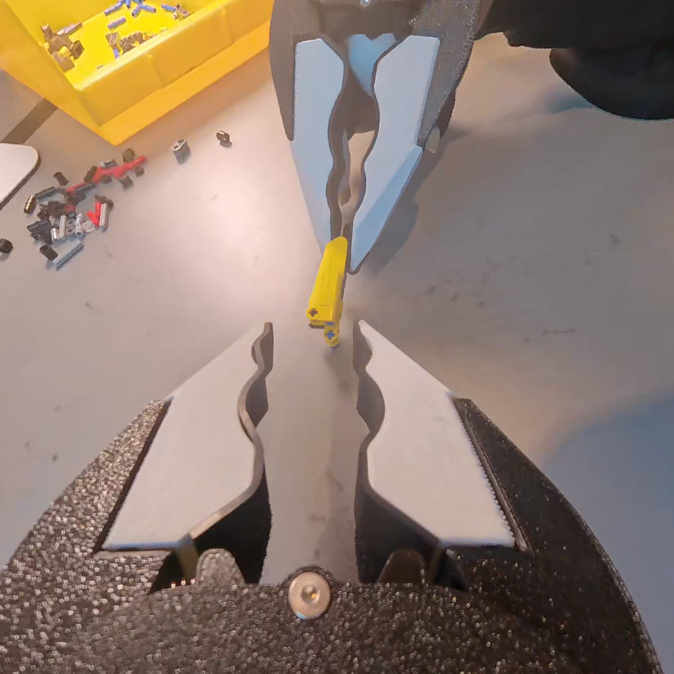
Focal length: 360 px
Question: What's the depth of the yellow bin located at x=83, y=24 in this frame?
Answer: Its depth is about 45.6cm.

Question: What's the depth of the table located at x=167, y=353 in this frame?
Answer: Its depth is about 20.5cm.

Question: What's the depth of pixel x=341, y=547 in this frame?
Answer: Its depth is about 14.6cm.

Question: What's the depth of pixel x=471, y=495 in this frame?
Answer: Its depth is about 7.0cm.

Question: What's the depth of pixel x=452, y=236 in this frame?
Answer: Its depth is about 23.0cm.

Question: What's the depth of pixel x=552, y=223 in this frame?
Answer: Its depth is about 22.7cm.

